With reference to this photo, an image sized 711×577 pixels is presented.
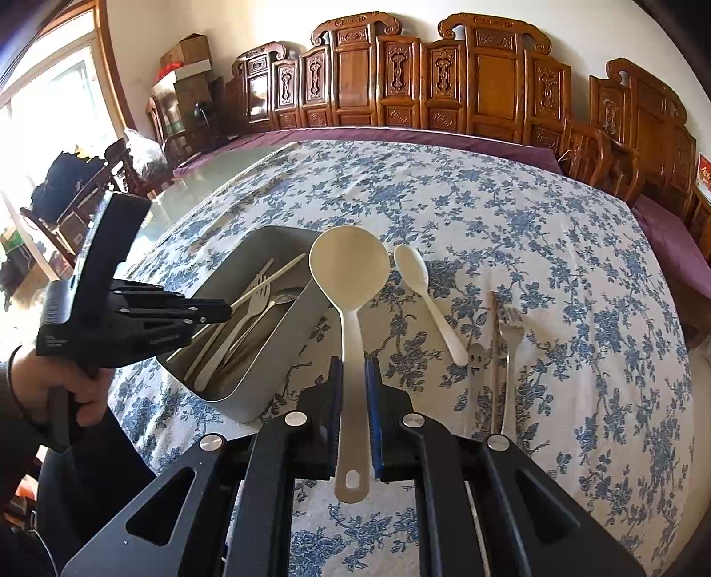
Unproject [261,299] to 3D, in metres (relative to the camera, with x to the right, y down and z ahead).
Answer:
(-0.106, 0.000, 0.300)

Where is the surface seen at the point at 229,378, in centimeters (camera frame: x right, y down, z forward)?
(-12.7, 8.1, 25.0)

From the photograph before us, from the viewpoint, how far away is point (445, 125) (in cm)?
103.2

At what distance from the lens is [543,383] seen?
20.1 centimetres

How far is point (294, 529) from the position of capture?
0.500ft

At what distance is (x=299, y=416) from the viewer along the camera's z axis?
79mm

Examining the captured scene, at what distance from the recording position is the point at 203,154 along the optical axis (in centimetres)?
139.0

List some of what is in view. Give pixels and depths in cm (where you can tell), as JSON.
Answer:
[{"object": "ladle", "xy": [348, 284], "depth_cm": 17.2}, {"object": "pale wall", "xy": [276, 22]}, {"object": "table", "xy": [533, 231], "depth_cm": 34.1}, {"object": "bright window", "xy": [48, 102]}]

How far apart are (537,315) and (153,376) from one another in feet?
1.47

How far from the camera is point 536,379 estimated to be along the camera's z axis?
0.674 ft

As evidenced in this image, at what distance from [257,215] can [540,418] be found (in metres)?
0.51

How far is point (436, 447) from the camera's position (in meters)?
0.07

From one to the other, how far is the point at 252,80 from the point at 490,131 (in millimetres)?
1521

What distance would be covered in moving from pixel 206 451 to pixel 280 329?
0.532 feet

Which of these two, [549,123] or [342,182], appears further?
[549,123]

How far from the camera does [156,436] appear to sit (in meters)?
0.21

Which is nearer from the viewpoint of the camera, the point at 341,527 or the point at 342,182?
the point at 341,527

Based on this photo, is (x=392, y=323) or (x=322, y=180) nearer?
(x=392, y=323)
